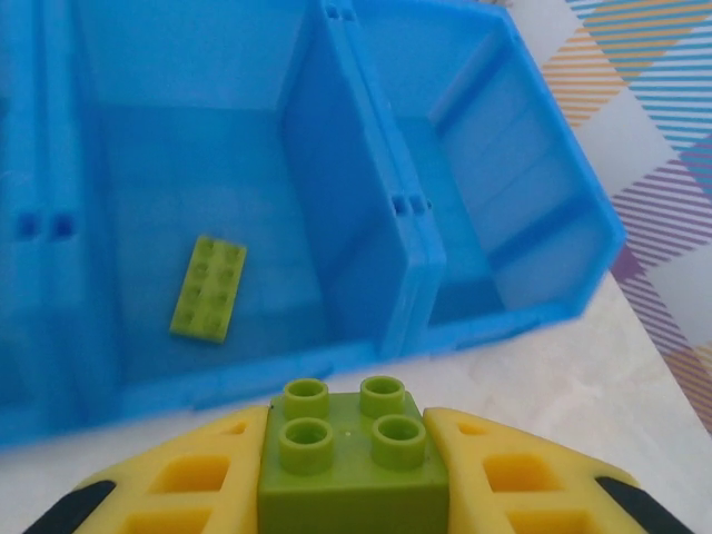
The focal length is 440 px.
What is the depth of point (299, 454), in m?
0.07
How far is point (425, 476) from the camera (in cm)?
6.6
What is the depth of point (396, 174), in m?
0.22
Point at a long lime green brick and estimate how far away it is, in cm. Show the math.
Position in the image: (209, 288)
Opposite edges: (196, 338), (221, 240)
Span in the image = √((221 − 196)² + (338 − 240)²) = 101 px
Real span ≈ 6.4 cm
Depth = focal length × real span / span in the image = 440 × 6.4 / 101 = 27.9 cm
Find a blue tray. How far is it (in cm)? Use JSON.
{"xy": [334, 167], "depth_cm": 26.8}
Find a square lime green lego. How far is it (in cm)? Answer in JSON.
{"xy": [352, 438], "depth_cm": 7.8}
